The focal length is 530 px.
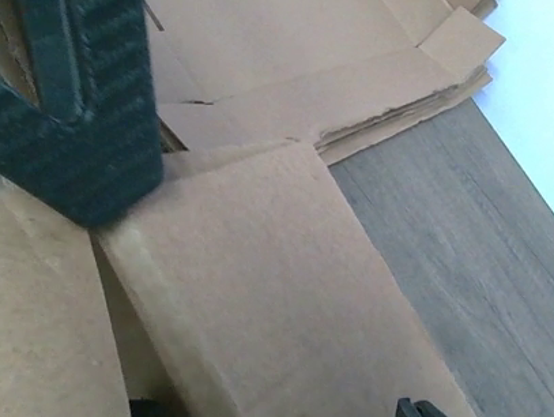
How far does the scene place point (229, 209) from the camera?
0.320ft

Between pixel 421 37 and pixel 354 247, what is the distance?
1.497 ft

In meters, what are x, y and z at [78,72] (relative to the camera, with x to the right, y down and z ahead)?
(-0.027, -0.018, 0.073)

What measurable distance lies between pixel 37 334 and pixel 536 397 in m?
0.42

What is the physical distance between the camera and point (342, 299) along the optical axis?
105 millimetres

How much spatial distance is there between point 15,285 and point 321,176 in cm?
6.7

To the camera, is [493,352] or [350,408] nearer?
[350,408]

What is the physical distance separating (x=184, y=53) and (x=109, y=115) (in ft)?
0.99

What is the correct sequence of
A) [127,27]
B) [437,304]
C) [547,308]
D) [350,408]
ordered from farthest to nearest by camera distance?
[547,308], [437,304], [350,408], [127,27]

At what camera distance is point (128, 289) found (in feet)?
0.27

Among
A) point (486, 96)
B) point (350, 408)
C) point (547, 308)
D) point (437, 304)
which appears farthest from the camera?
point (486, 96)

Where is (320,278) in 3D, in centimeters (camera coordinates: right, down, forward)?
(0.8, 1.4, 10.4)

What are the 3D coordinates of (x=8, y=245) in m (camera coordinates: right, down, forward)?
(-0.038, 0.005, 0.074)

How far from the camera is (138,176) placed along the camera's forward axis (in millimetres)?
79

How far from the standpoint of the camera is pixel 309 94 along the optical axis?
39.3 centimetres

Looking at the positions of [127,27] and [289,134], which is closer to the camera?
[127,27]

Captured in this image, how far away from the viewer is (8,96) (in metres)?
0.06

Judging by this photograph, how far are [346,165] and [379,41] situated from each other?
0.15m

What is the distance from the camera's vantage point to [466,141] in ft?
1.67

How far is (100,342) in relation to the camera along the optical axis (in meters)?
0.07

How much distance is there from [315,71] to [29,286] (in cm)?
36.9

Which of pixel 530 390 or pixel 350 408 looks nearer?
pixel 350 408

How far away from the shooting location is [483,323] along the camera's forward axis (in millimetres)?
403
